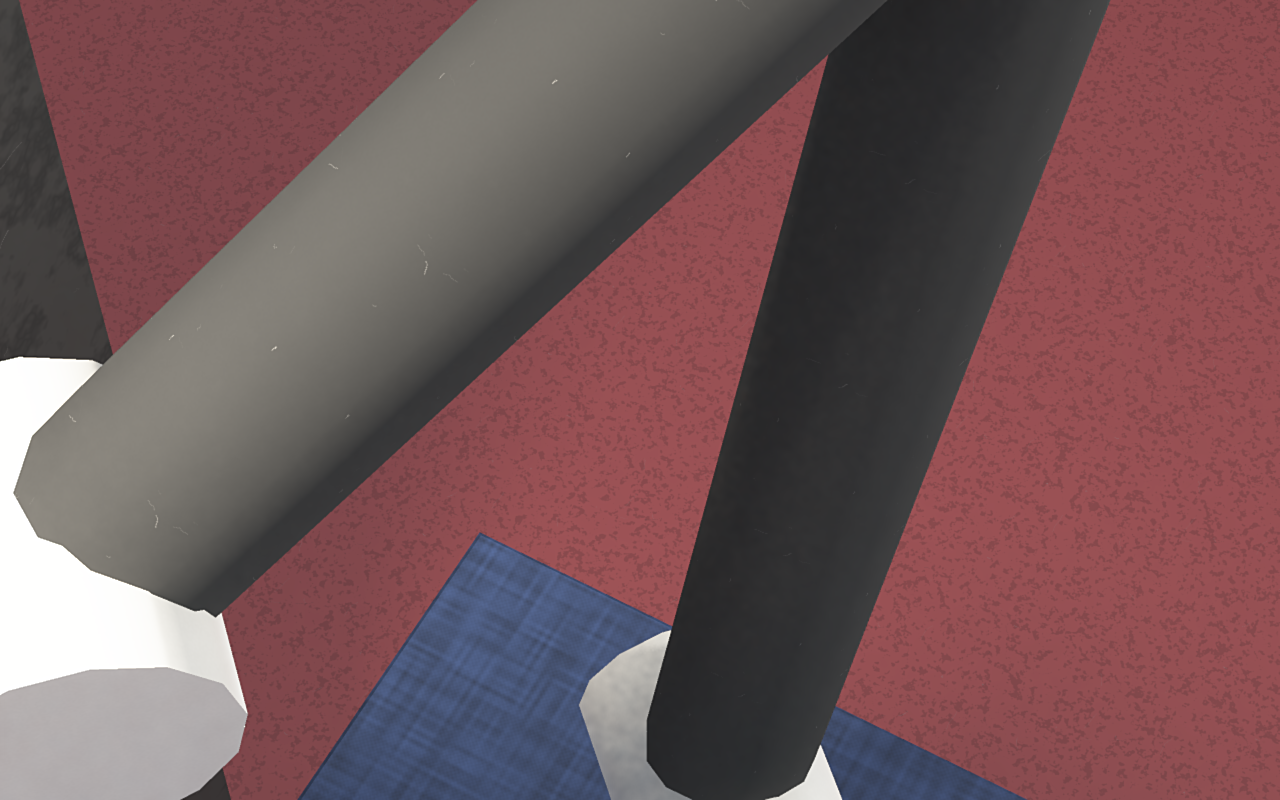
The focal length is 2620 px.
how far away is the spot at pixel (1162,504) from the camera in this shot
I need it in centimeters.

220.9 centimeters

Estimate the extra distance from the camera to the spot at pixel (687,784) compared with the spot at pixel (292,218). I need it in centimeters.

31.8 centimeters

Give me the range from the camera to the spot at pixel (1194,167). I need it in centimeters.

241.3 centimeters

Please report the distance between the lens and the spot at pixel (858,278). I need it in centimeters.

63.7 centimeters

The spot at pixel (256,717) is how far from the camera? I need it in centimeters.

208.5 centimeters

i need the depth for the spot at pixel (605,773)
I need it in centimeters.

89.7 centimeters

